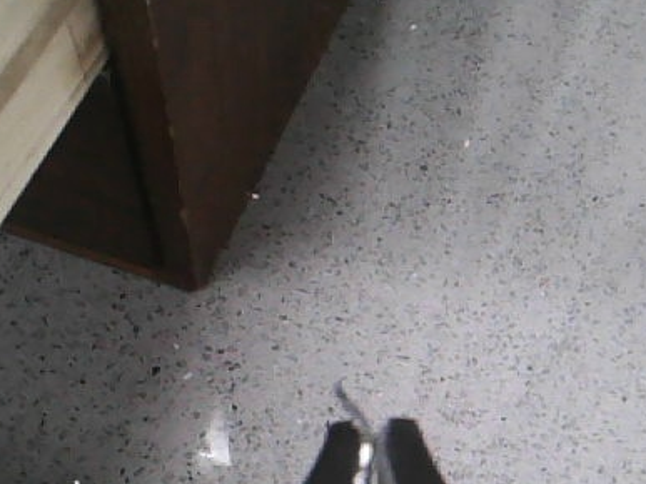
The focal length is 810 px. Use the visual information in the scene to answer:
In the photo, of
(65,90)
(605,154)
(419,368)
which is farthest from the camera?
(605,154)

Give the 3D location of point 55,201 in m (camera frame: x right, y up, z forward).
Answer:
(-0.088, 0.013, 0.280)

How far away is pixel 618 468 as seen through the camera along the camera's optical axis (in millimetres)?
277

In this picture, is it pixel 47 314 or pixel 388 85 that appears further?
pixel 388 85

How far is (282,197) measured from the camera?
1.094 feet

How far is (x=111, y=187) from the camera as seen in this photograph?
0.259 meters

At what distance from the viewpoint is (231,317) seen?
303mm

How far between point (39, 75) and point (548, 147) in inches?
9.19

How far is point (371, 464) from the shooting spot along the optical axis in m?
0.110

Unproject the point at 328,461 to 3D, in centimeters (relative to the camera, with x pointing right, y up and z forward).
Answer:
(0.1, -2.8, 10.3)

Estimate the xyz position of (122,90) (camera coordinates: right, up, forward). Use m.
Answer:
(-0.051, 0.039, 0.216)

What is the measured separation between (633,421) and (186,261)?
0.169m

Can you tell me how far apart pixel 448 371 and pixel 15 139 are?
0.565 feet

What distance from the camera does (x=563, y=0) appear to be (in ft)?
1.336

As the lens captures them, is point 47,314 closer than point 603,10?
Yes

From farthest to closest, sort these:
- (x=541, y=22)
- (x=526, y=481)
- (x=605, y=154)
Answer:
(x=541, y=22) > (x=605, y=154) > (x=526, y=481)

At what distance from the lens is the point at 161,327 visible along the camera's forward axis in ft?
0.985

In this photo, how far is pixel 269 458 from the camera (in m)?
0.276

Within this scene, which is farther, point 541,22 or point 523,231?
point 541,22

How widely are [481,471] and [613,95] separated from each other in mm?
193

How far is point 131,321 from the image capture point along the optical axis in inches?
11.88

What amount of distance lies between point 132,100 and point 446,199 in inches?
6.14
